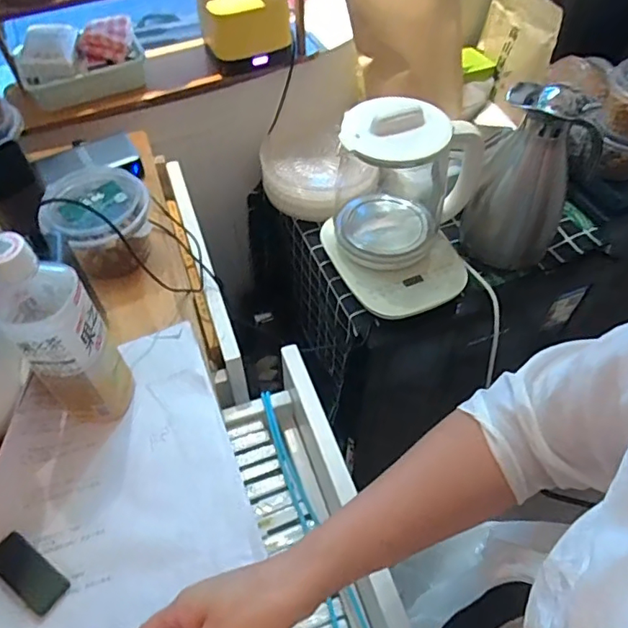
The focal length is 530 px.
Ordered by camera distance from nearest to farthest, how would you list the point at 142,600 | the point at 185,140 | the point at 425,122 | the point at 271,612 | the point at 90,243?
the point at 271,612 < the point at 142,600 < the point at 90,243 < the point at 425,122 < the point at 185,140

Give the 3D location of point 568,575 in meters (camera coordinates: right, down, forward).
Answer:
(0.118, 0.121, 0.241)

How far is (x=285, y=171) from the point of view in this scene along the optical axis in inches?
33.80

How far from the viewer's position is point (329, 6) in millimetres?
1113

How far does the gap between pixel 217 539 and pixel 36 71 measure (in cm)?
65.2

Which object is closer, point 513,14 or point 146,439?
point 146,439

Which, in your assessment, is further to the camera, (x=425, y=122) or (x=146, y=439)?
(x=425, y=122)

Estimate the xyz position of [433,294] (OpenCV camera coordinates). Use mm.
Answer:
(172, -28, 761)

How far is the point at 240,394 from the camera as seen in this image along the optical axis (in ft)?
2.143

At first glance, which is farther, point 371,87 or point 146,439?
point 371,87

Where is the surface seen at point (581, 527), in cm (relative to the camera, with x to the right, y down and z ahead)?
(12.7, 10.2, 24.8)

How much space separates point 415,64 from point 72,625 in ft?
2.576

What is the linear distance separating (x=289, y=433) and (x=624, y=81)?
0.680 metres

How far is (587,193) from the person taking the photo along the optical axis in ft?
2.790

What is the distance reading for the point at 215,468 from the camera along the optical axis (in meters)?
0.460

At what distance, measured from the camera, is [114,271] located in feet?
1.945

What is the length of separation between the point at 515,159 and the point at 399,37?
0.780ft

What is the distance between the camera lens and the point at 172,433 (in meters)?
0.486

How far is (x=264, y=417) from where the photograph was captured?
2.095ft

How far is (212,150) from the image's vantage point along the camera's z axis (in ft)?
3.006

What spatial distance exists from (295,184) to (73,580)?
626 millimetres

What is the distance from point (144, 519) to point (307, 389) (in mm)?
216

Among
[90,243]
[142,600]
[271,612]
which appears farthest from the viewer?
[90,243]
